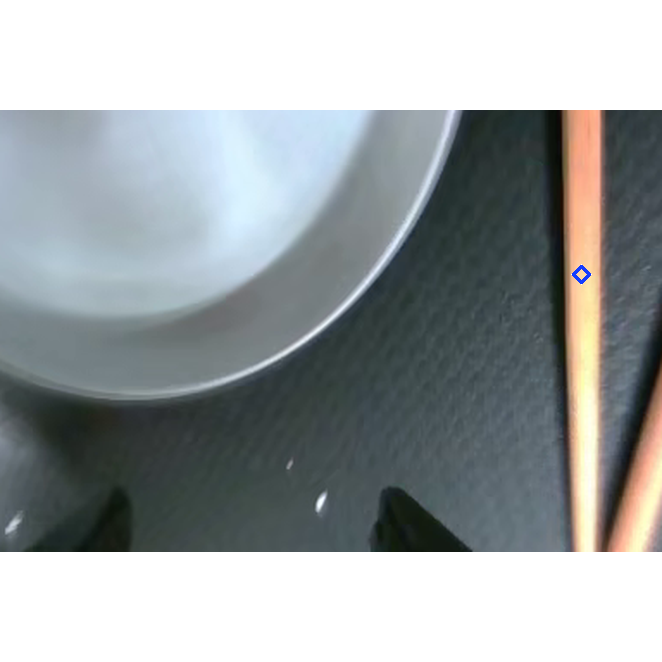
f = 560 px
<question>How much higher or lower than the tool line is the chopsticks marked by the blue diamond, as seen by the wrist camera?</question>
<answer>up: 20 millimeters</answer>
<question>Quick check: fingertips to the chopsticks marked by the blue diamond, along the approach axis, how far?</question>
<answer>~61 millimeters</answer>
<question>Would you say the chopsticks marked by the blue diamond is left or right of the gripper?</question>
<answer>right</answer>
